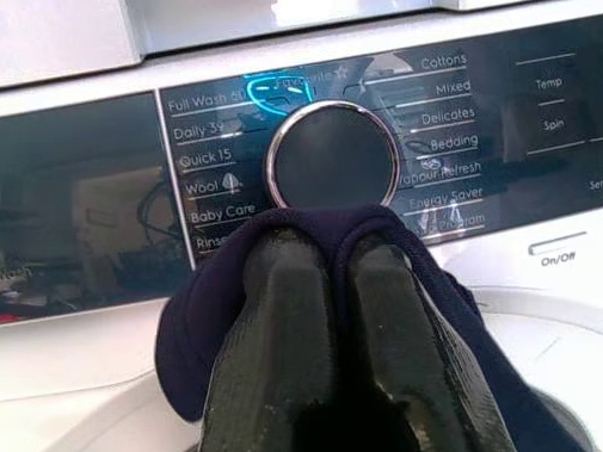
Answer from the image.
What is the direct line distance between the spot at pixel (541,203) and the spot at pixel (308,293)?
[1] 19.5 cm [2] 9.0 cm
1
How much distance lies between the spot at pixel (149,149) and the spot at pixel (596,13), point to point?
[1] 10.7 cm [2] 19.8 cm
2
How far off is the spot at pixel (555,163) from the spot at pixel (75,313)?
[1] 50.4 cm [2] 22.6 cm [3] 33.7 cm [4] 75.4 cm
2
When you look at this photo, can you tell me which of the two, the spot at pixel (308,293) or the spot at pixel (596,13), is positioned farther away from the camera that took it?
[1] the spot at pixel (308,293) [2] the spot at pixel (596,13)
2
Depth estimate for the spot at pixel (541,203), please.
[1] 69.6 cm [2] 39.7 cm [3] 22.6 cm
3
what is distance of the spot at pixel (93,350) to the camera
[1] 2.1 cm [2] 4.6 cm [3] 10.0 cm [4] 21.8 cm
4
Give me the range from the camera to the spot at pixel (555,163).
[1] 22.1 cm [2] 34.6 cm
1
